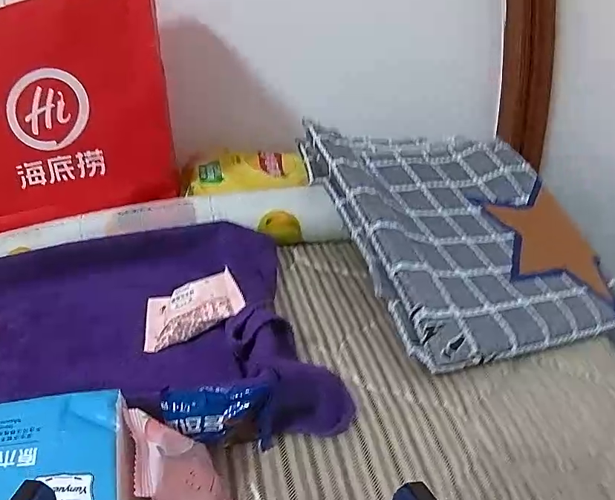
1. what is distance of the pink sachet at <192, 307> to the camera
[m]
0.316 m
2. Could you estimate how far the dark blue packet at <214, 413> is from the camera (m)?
0.218 m
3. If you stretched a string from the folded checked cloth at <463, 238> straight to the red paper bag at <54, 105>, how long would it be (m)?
0.398 m
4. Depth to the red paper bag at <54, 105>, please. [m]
0.373 m
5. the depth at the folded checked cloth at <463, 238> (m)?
0.413 m
